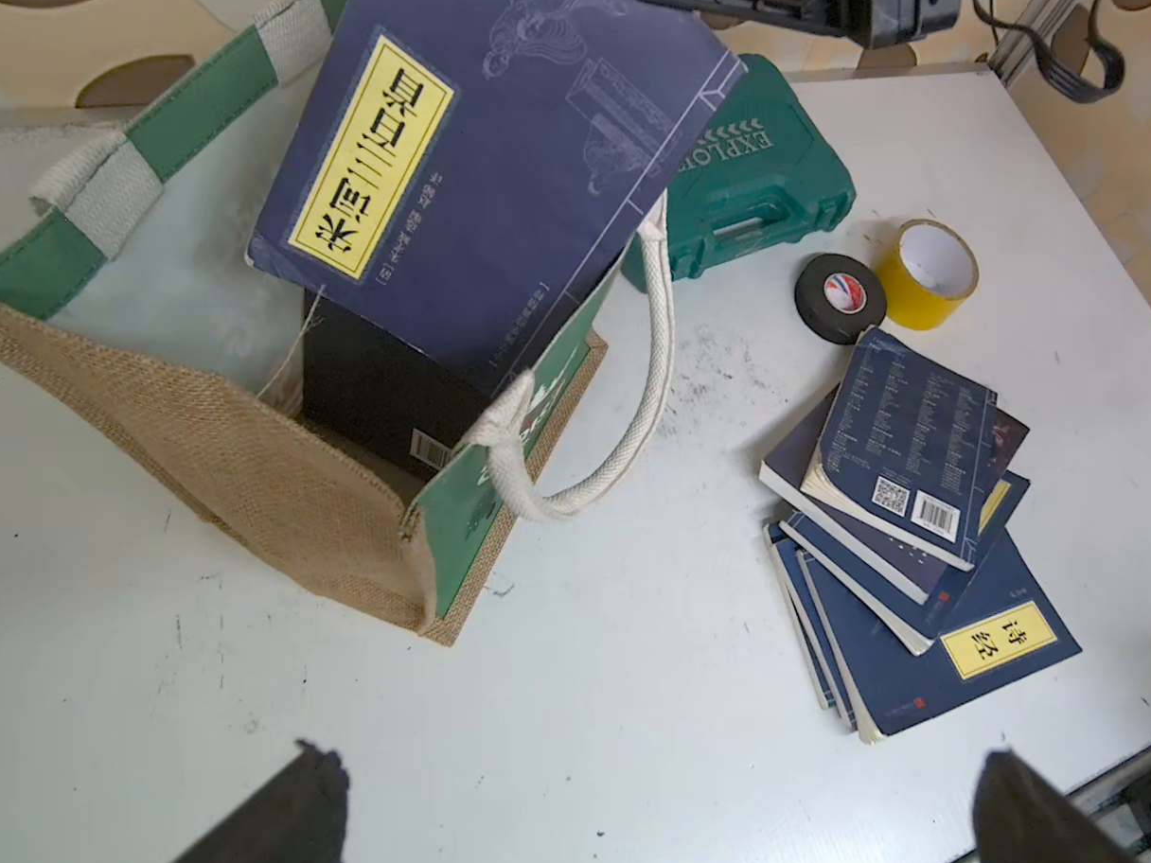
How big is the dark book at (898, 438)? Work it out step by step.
Physical size ~ 13.6 cm
Edge pixels: (833, 407), (993, 484)
Size in pixels = sqrt((993 - 833)**2 + (484 - 407)**2) = 178 px
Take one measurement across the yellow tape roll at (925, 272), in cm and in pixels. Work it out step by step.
Physical size ~ 8.7 cm
Edge pixels: (887, 254), (963, 300)
Size in pixels = sqrt((963 - 887)**2 + (300 - 254)**2) = 89 px
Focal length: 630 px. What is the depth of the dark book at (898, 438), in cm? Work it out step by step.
Depth = focal length * physical size / size in pixels = 630 * 13.6 / 178 = 48.1 cm
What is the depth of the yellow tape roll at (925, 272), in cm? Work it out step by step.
Depth = focal length * physical size / size in pixels = 630 * 8.7 / 89 = 61.6 cm
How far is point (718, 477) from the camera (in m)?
0.514
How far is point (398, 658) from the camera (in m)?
0.412
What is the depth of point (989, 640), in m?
0.466
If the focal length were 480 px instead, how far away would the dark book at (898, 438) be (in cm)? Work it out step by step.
Depth = focal length * physical size / size in pixels = 480 * 13.6 / 178 = 36.7 cm
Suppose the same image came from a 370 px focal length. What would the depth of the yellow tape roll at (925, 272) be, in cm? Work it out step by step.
Depth = focal length * physical size / size in pixels = 370 * 8.7 / 89 = 36.2 cm
